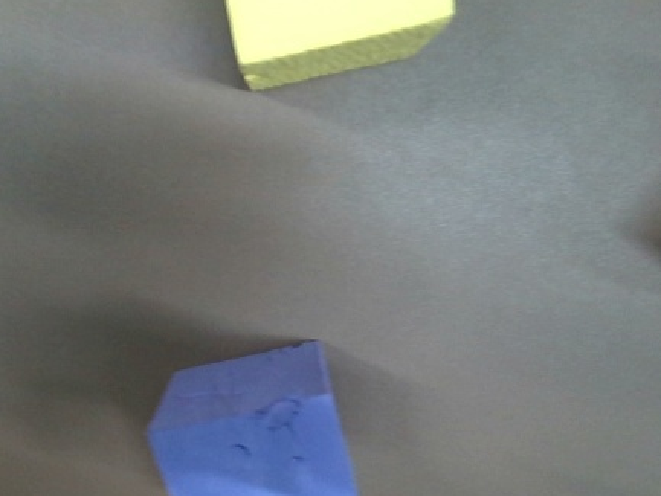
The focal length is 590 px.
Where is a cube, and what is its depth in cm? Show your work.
Pixel: (303, 20)
Endpoints: (231, 27), (441, 27)
Size in the image = 441 - 231 = 210 px
Physical size: about 5.9 cm
Distance from the camera = focal length * physical size / size in the image = 590 * 5.9 / 210 = 16.6 cm
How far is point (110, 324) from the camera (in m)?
0.245
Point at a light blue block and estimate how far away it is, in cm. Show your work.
Pixel: (246, 435)
Endpoints: (165, 482), (343, 442)
Size in the image = sqrt((343 - 165)^2 + (482 - 442)^2) = 182 px
Physical size: about 6.1 cm
Distance from the camera = focal length * physical size / size in the image = 590 * 6.1 / 182 = 19.8 cm
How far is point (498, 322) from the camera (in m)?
0.234
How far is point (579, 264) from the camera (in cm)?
22.6
